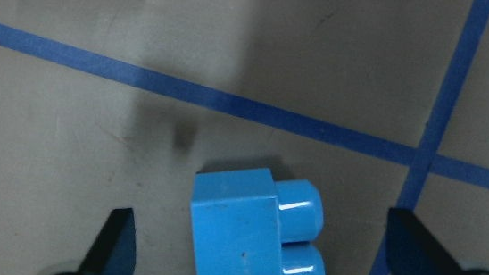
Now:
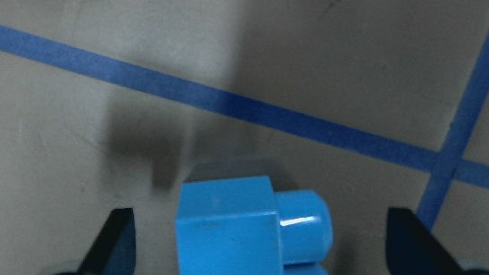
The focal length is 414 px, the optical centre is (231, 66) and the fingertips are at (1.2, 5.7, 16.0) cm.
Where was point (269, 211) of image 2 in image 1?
[269, 195]
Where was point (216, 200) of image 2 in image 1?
[224, 187]
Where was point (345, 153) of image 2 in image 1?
[335, 148]
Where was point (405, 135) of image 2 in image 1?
[387, 133]
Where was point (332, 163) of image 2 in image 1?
[324, 157]
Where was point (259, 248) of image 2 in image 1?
[261, 227]
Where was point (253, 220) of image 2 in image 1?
[256, 203]
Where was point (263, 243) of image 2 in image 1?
[264, 223]
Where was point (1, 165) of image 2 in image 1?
[40, 158]
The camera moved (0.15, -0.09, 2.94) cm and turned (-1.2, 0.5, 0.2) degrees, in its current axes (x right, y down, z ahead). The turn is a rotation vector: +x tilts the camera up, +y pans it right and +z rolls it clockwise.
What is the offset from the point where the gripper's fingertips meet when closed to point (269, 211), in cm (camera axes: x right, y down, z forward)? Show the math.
Match in image 1: (269, 195)
Lens distortion: small
Corrected for the turn = (269, 195) rotated by (1.2, -0.5, -0.2) degrees = (266, 185)
Disparity in y = 185 - 211 = -26 px
Pixels from centre = 185 - 66 = 119 px
Depth = (focal length * move down - pixels from centre * move ahead) / disparity = (414 * (-0.09) - 119 * 2.94) / (-26) = (-37.26 - 349.86) / (-26) = -387.12 / (-26) = 14.9 cm
Right of the camera = (x - centre x) * depth / focal length = (269 - 231) * 14.9 / 414 = 1.4 cm
Down from the camera = (y - centre y) * depth / focal length = (211 - 66) * 14.9 / 414 = 5.2 cm
From the fingertips = (right, down, depth) - fingertips = (1.4, 5.2, 14.9) - (1.2, 5.7, 16.0) = (0.2, -0.5, -1.1) cm
Would the fingertips close on that exact spot? yes
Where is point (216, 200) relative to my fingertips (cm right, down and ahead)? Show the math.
Match in image 1: (224, 187)
Lens distortion: small
Corrected for the turn = (224, 187) rotated by (1.2, -0.5, -0.2) degrees = (221, 178)
Disparity in y = 178 - 200 = -22 px
Pixels from centre = 178 - 66 = 112 px
Depth = (focal length * move down - pixels from centre * move ahead) / disparity = (414 * (-0.09) - 112 * 2.94) / (-22) = (-37.26 - 329.28) / (-22) = -366.54 / (-22) = 16.7 cm
Right of the camera = (x - centre x) * depth / focal length = (216 - 231) * 16.7 / 414 = -0.6 cm
Down from the camera = (y - centre y) * depth / focal length = (200 - 66) * 16.7 / 414 = 5.4 cm
From the fingertips = (right, down, depth) - fingertips = (-0.6, 5.4, 16.7) - (1.2, 5.7, 16.0) = (-1.8, -0.3, 0.7) cm
Would the fingertips close on that exact spot? maybe
